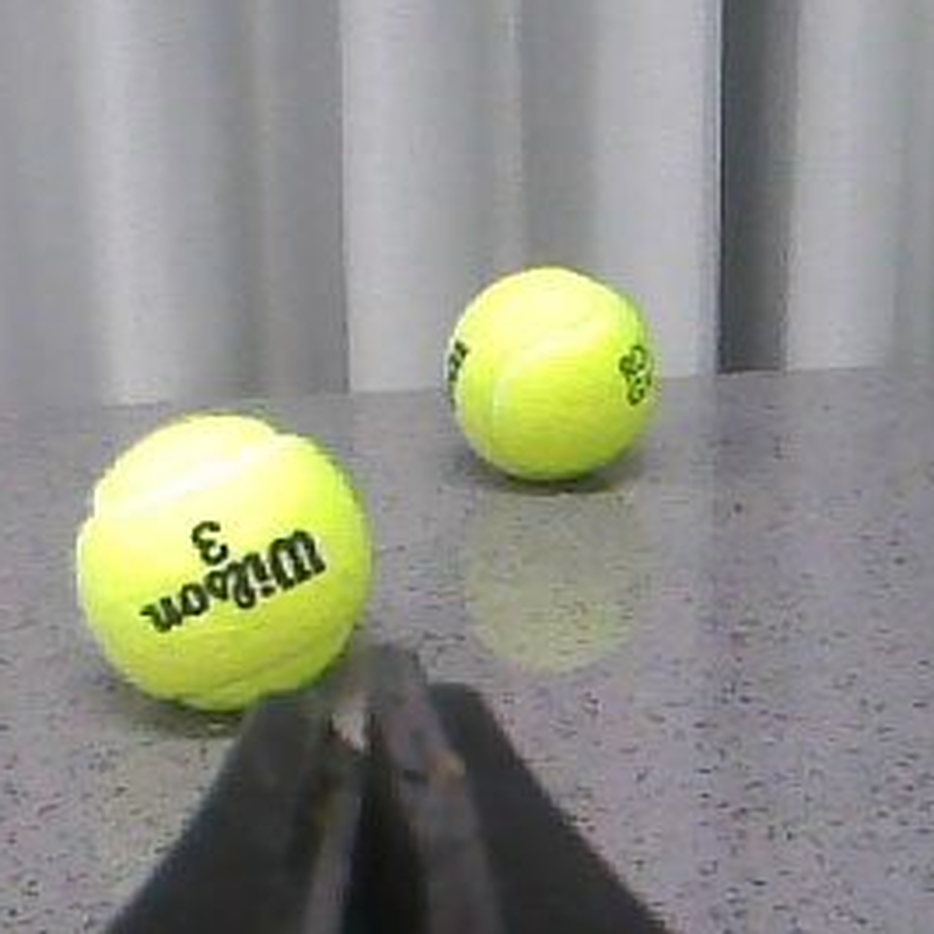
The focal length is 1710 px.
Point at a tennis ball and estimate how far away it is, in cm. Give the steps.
Location: (225, 533)
Edges: (177, 699), (269, 423)
Size in the image = sqrt((269 - 177)^2 + (699 - 423)^2) = 291 px
Real size ≈ 6.6 cm
Depth = focal length * real size / size in the image = 1710 * 6.6 / 291 = 38.8 cm
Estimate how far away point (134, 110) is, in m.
0.648
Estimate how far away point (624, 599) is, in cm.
45.9
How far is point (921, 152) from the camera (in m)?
0.687
